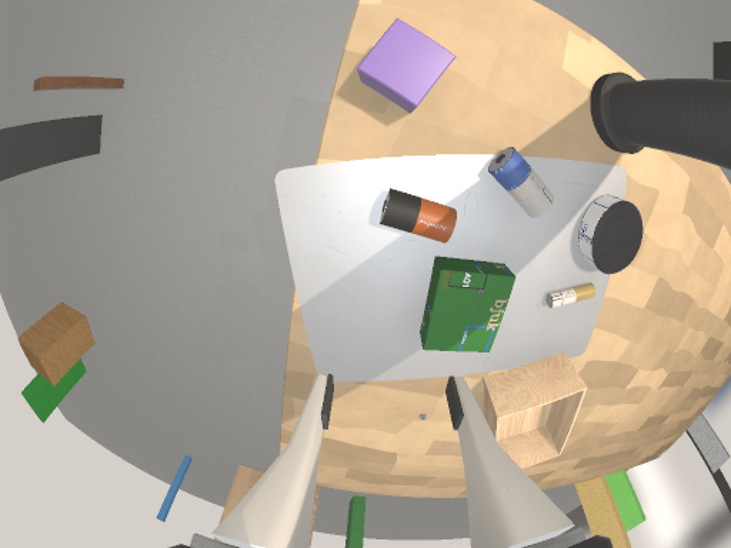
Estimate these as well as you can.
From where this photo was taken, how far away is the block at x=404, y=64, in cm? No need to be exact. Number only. 17
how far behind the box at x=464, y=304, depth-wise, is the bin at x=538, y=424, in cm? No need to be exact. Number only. 14
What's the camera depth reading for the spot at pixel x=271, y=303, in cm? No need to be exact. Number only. 122
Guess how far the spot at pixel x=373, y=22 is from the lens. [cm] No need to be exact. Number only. 19
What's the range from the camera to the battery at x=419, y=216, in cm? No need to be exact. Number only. 23
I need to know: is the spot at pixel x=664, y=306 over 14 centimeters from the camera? yes
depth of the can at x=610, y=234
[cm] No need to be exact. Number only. 22
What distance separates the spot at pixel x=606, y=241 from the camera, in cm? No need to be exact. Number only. 23
